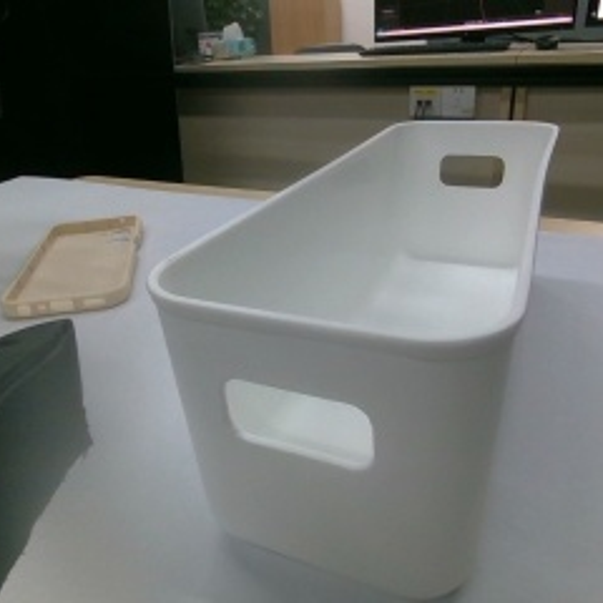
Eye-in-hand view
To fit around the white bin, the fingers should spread 8.7 centimeters.
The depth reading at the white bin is 29.9 centimeters.
